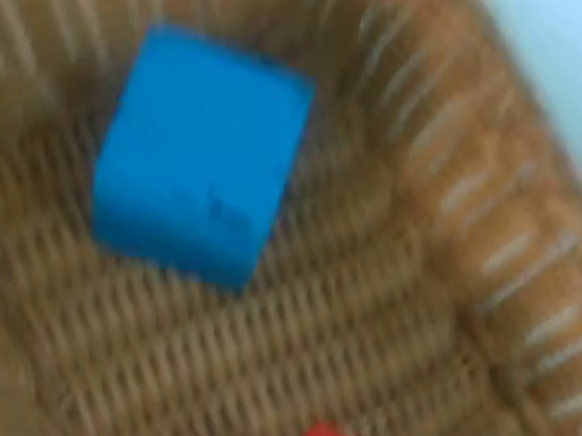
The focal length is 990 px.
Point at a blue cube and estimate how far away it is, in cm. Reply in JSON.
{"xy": [202, 136], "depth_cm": 27.2}
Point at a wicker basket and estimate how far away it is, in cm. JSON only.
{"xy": [443, 306], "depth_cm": 33.2}
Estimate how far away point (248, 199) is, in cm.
27.0
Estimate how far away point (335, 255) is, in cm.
32.9
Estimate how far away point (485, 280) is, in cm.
32.2
